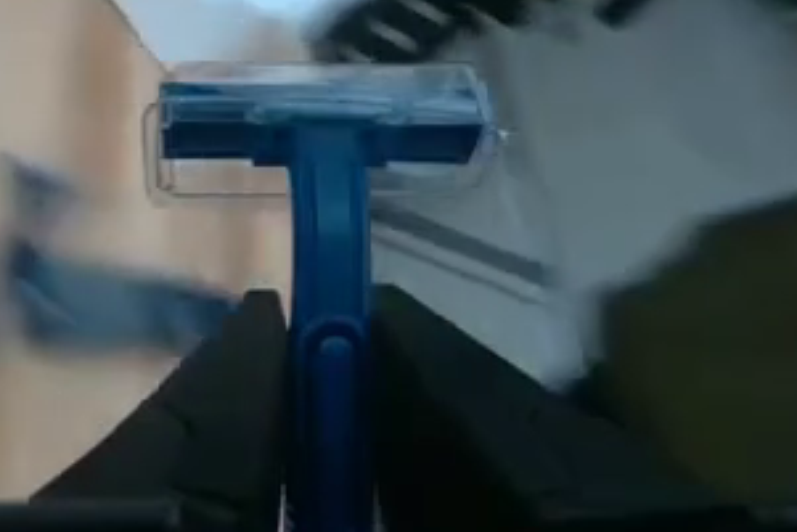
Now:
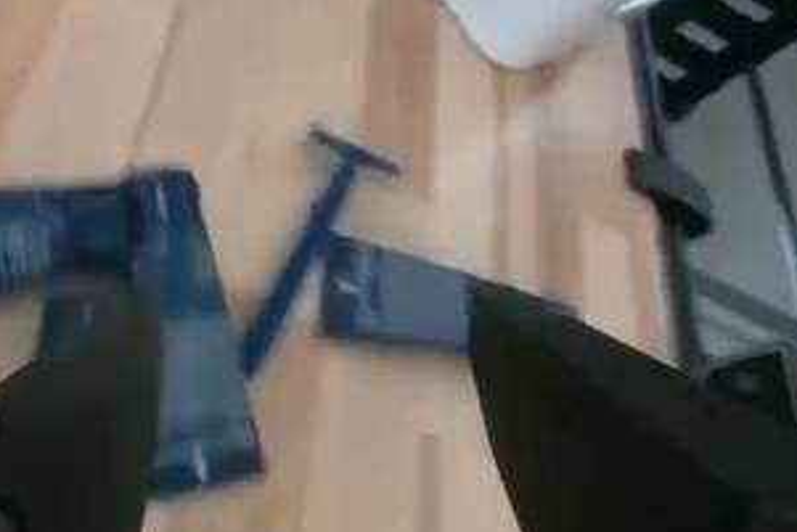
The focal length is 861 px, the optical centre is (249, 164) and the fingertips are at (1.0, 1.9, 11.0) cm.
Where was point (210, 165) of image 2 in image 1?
out of view
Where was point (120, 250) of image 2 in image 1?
out of view
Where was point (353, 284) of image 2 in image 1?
[41, 291]
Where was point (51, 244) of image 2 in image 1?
out of view
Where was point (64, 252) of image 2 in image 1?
out of view
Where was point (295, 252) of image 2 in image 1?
out of view
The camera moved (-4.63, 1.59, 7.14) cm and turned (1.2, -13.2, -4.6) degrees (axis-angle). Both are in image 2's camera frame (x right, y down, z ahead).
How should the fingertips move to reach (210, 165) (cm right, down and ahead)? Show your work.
Match in image 1: out of view, so can't triangulate
Depth ≈ 33.8 cm
Right of the camera = (x − centre x) × depth ÷ focal length = (210 − 249) × 33.8 ÷ 861 = -1.5 cm
Down from the camera = (y − centre y) × depth ÷ focal length = (165 − 164) × 33.8 ÷ 861 = 0.0 cm
Offset = (right, down, depth) − fingertips = (-1.5, 0.0, 33.8) − (1.0, 1.9, 11.0) = (-2.5, -1.9, 22.8) cm
Is that point where the fingertips would close? no
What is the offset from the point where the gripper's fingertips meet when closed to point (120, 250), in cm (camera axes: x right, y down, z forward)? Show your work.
Match in image 1: out of view, so can't triangulate
Depth ≈ 27.5 cm
Right of the camera = (x − centre x) × depth ÷ focal length = (120 − 249) × 27.5 ÷ 861 = -4.1 cm
Down from the camera = (y − centre y) × depth ÷ focal length = (250 − 164) × 27.5 ÷ 861 = 2.7 cm
Offset = (right, down, depth) − fingertips = (-4.1, 2.7, 27.5) − (1.0, 1.9, 11.0) = (-5.1, 0.8, 16.5) cm
Is that point where the fingertips would close? no
